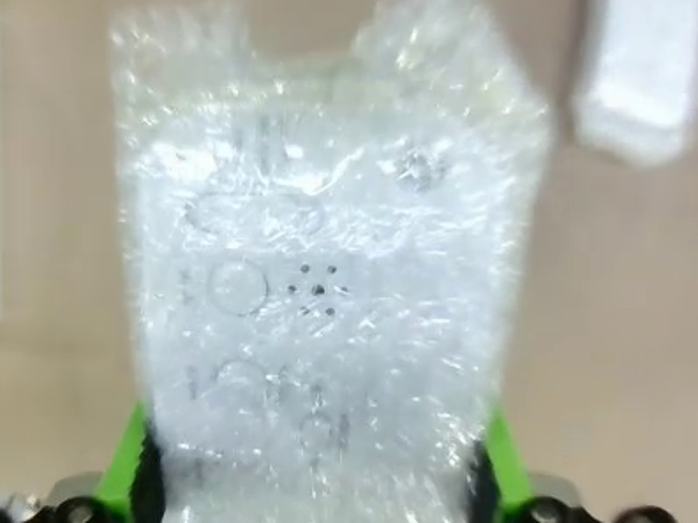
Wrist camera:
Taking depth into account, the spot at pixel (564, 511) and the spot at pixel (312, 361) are 0.05m apart.
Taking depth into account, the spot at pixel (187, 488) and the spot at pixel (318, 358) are 0.04m apart.
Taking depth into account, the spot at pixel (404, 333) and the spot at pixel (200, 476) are 0.05m apart.
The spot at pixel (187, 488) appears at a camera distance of 0.13m.
